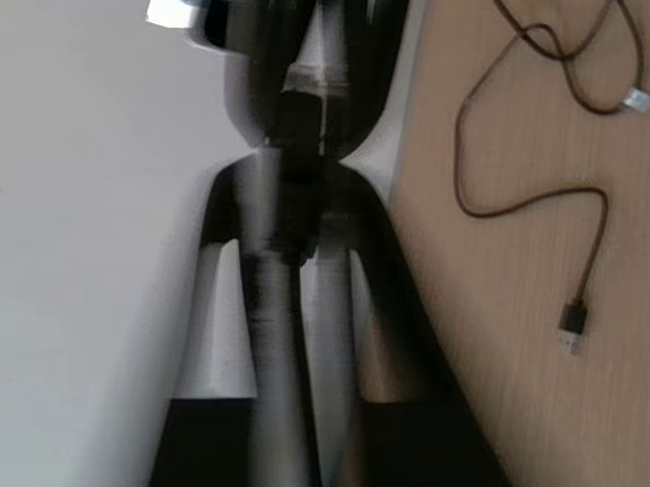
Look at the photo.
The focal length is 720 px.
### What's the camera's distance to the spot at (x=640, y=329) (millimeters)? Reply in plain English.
The z-distance from the camera to the spot at (x=640, y=329) is 403 millimeters.

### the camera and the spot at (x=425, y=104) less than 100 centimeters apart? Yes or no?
yes

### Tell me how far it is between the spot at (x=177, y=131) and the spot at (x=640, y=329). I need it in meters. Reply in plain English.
The spot at (x=177, y=131) and the spot at (x=640, y=329) are 0.321 meters apart.

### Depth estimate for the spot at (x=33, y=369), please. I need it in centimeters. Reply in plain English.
Seen from the camera, the spot at (x=33, y=369) lies at a depth of 44.7 centimeters.

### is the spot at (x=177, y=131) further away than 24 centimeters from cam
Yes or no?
yes

